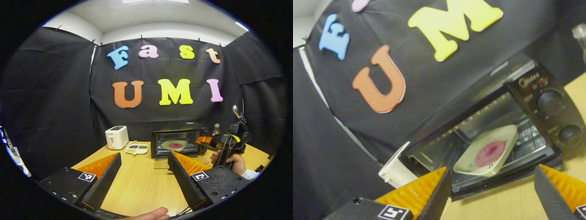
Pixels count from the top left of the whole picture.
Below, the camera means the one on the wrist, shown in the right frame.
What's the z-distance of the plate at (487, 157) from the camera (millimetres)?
338 millimetres
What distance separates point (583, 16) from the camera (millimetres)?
409 millimetres
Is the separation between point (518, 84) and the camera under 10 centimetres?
no
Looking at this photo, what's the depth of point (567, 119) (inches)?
7.9 inches
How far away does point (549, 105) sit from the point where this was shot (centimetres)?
19.6 centimetres
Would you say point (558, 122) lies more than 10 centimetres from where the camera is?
yes
